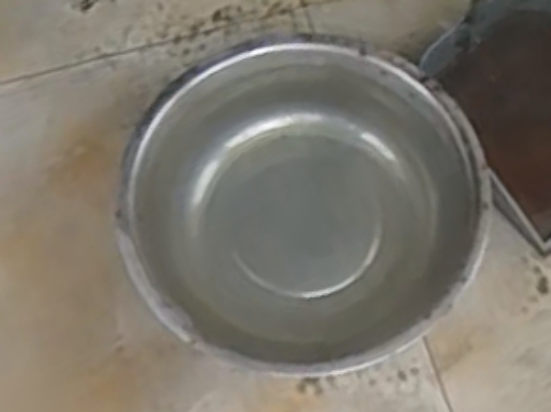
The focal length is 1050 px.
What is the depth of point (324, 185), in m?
1.047
